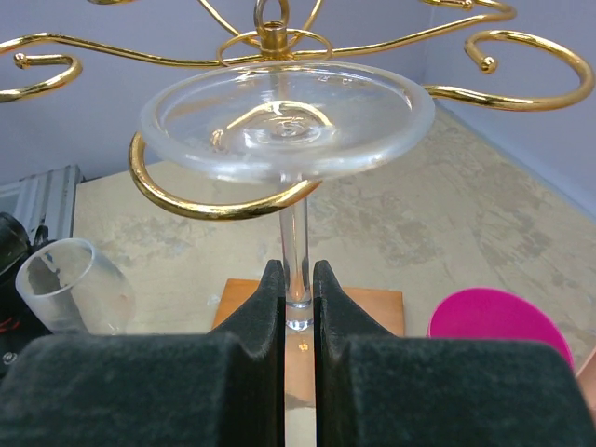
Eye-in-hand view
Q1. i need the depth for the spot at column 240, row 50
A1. 636mm.

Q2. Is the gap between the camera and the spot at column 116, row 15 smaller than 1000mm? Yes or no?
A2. Yes.

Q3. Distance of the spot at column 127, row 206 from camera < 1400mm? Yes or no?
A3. Yes.

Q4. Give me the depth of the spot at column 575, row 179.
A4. 546mm.

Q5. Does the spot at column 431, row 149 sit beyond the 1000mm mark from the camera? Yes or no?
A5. No.

